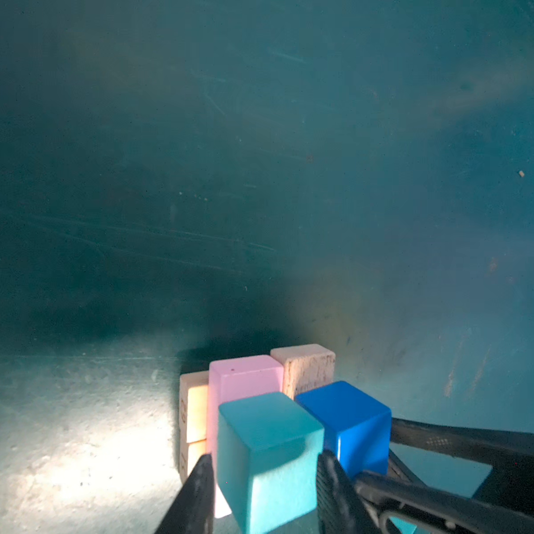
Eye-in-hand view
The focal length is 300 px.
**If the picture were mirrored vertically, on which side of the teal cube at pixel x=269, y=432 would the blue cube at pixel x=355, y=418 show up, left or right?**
right

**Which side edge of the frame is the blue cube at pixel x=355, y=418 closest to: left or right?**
right

